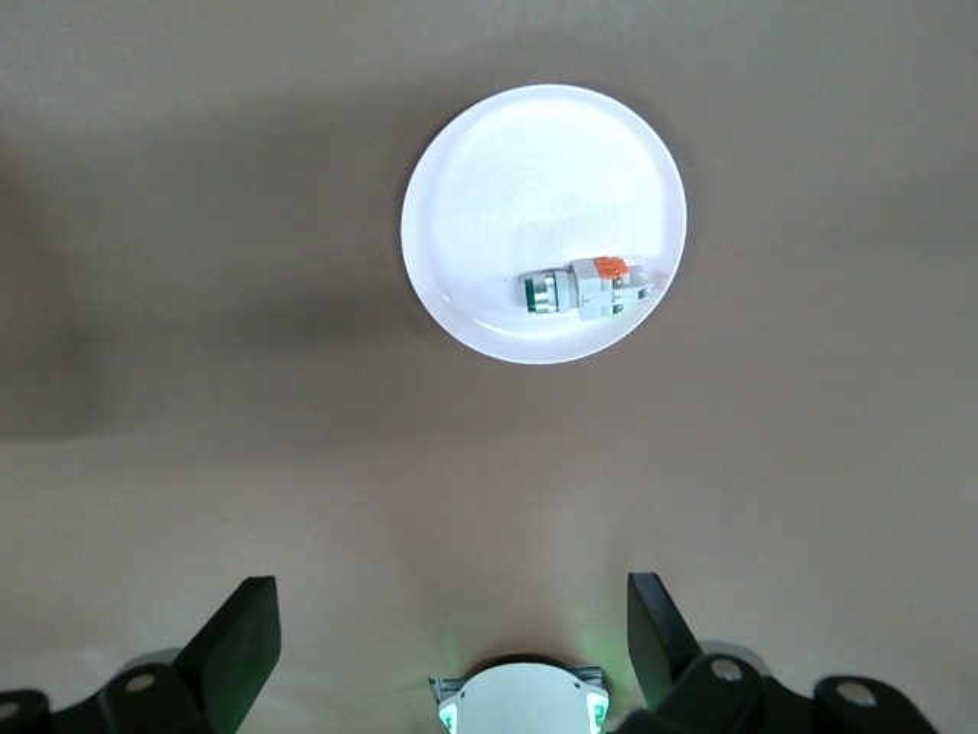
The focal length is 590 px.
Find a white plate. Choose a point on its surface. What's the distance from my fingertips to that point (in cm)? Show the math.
Where the fingertips would meet: at (453, 584), depth: about 16.4 cm
White plate: at (547, 176), depth: about 37.7 cm
Forward = object depth - fingertip depth = 37.7 - 16.4 = 21.3 cm
Right of the fingertips: about 4.6 cm
Down from the fingertips: about -18.3 cm
Straight-line distance = sqrt(forward^2 + right^2 + down^2) = sqrt(21.3^2 + 4.6^2 + (-18.3)^2) = 28.5 cm
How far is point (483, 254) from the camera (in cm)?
40.3
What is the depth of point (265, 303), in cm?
42.3
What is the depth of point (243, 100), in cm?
35.7
